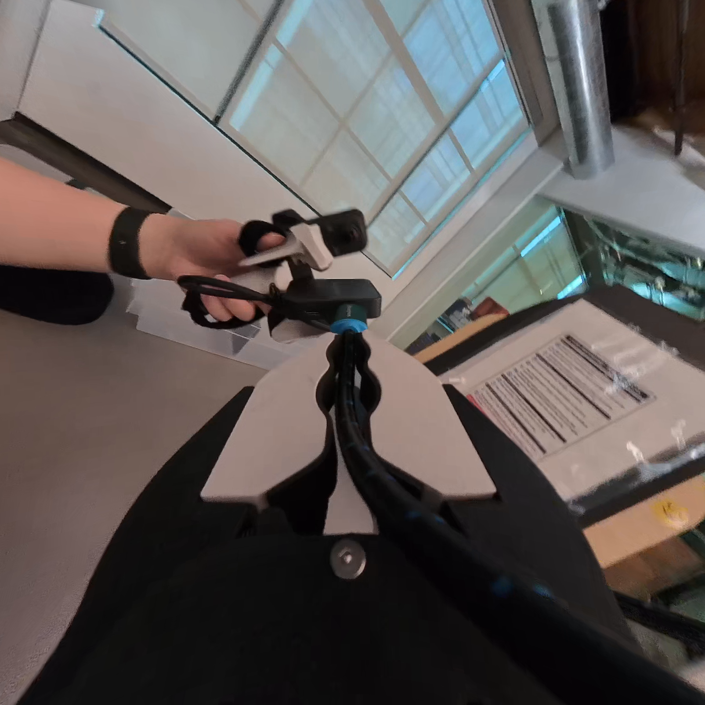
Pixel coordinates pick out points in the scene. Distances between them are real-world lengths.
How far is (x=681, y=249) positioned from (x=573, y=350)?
2887 mm

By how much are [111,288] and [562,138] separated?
4.08 metres

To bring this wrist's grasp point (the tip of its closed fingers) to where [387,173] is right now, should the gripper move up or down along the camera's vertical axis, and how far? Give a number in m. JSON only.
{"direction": "up", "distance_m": 1.730}

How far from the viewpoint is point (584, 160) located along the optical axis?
263.6 cm

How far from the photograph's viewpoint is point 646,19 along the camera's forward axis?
2.23 m

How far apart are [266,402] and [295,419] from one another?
0.041 ft

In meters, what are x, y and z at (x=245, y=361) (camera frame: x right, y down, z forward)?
(-0.174, 0.015, 0.480)

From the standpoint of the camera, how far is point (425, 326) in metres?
3.79

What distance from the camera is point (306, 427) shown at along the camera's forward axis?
0.08m

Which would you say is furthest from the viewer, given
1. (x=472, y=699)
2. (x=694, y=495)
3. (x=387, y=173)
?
(x=387, y=173)

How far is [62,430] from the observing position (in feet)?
0.82

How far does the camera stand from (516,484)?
0.07 meters

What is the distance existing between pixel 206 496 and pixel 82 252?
0.984 ft

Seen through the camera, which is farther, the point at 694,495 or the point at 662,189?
the point at 662,189

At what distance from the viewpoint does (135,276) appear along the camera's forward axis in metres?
0.27

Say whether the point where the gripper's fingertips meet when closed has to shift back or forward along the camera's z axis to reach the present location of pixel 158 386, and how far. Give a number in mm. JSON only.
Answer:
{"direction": "forward", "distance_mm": 198}

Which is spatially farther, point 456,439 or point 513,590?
point 456,439

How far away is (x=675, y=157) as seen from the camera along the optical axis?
2.35 meters

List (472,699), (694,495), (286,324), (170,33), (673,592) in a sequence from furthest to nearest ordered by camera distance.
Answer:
(673,592) → (170,33) → (694,495) → (286,324) → (472,699)

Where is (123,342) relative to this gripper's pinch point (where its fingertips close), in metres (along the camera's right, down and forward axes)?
(-0.272, -0.005, 0.208)

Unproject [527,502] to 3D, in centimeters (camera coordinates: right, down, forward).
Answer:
(3.7, 3.1, 6.2)

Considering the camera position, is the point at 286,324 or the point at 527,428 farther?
the point at 527,428

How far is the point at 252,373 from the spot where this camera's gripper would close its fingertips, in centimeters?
37.2

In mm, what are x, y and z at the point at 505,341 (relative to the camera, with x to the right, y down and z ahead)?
(243, -17, 469)

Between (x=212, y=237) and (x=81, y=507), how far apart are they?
235mm

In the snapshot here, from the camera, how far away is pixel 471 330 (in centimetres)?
51.2

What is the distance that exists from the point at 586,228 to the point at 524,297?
1.20m
